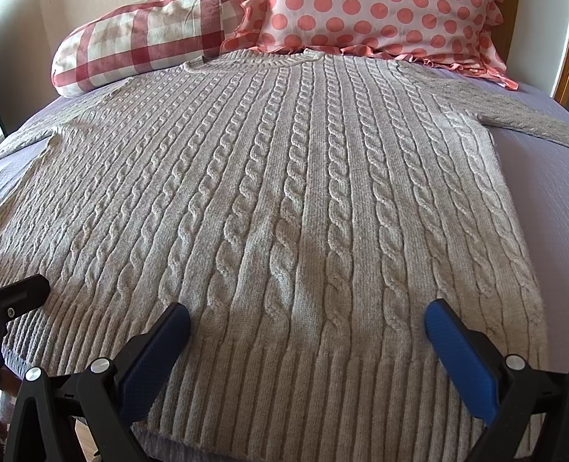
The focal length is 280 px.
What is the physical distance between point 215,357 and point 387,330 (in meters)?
0.07

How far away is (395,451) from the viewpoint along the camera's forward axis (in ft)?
0.23

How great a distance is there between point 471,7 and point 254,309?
557 mm

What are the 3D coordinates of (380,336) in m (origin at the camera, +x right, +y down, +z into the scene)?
(0.037, 0.042, 0.102)

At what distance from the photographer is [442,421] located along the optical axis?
7.4cm

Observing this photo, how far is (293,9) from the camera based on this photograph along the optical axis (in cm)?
33.6

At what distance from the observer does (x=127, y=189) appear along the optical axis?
0.577ft

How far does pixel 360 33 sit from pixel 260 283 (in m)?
0.43

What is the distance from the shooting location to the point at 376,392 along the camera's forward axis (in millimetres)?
88

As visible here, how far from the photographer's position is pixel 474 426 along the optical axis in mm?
69

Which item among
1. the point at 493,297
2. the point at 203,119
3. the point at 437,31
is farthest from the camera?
the point at 437,31

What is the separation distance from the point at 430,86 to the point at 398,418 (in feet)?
1.07

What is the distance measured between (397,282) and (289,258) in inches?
1.96

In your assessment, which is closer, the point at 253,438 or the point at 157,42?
the point at 253,438

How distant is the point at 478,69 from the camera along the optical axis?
1.211 feet

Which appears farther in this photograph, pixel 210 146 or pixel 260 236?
pixel 210 146

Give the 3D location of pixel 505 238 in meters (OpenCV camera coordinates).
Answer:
(0.123, 0.005, 0.123)

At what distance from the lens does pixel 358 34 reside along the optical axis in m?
0.36

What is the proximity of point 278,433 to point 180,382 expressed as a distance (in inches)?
1.67

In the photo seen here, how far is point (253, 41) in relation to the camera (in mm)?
392

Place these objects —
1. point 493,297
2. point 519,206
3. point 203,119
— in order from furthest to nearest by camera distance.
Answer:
point 203,119 → point 519,206 → point 493,297

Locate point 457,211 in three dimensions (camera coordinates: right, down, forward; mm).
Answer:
(99, -11, 142)

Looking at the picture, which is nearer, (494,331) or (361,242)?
(494,331)
